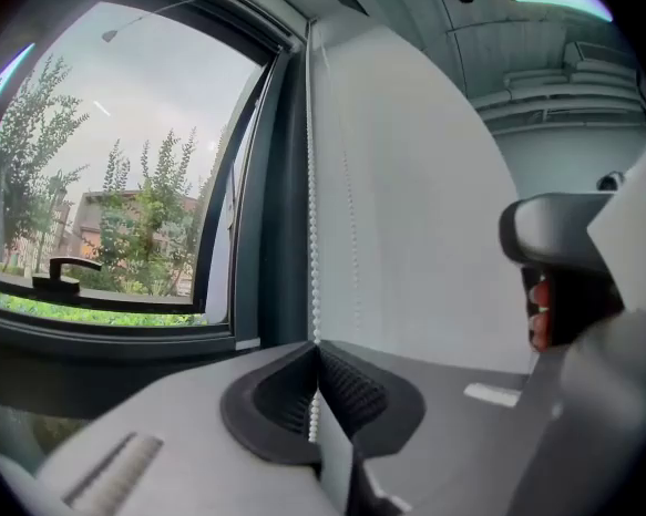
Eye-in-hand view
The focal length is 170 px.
I'd like the distance from the camera to the spot at 465,296. [mm]

about 106 mm

Is the spot at 424,246 farther from the camera than the spot at 342,163? (yes/no)

no

Estimate the distance between the camera and the spot at 357,163. [mm]

about 191 mm

How far apart are the spot at 424,246 and the spot at 305,250 in real space, point to point? [mm]

about 138 mm

